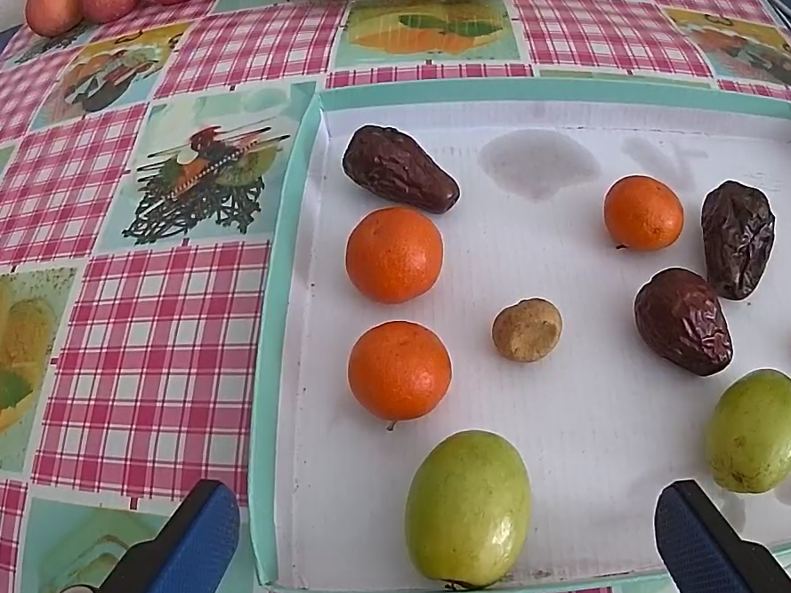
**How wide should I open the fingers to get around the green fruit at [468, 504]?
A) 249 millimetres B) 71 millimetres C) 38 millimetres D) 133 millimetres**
C) 38 millimetres

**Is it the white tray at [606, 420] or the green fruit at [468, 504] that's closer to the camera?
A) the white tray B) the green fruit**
B) the green fruit

